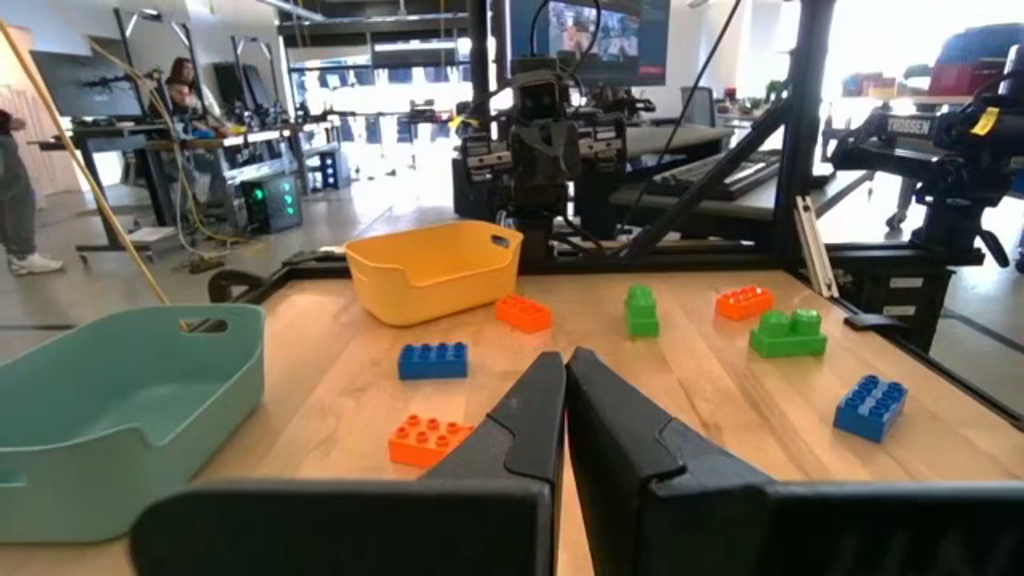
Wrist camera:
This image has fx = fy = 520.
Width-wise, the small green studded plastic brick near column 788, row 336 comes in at 4 centimetres.
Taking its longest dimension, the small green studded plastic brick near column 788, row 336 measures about 6 centimetres.
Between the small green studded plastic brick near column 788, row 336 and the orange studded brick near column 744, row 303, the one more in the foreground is the small green studded plastic brick.
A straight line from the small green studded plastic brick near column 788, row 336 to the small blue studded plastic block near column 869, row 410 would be 13 centimetres long.
